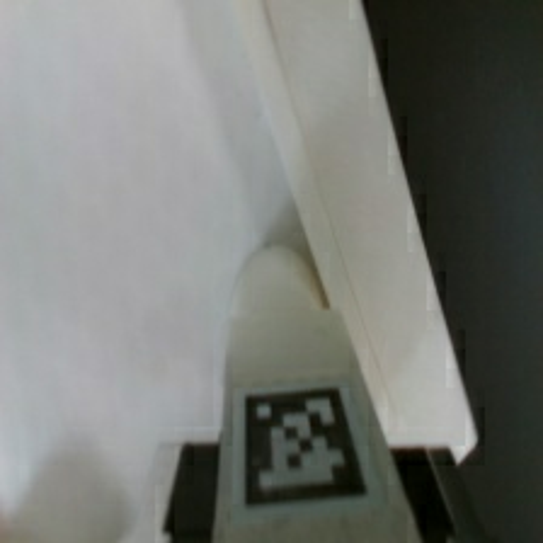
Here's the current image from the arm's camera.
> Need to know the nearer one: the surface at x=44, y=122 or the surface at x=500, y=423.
the surface at x=44, y=122
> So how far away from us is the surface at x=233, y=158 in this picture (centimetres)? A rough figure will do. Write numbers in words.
twelve centimetres
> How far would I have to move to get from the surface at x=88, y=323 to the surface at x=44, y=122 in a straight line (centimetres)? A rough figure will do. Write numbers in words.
four centimetres
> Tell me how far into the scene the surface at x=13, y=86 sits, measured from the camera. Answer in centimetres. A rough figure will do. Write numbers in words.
eleven centimetres
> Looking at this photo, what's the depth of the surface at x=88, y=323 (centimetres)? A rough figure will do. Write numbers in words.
thirteen centimetres
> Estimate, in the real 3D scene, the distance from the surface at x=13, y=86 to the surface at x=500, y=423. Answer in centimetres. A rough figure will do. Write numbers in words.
nineteen centimetres
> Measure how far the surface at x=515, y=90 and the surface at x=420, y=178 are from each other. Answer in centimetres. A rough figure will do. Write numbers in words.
three centimetres
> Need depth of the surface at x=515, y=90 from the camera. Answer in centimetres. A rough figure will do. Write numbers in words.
thirteen centimetres
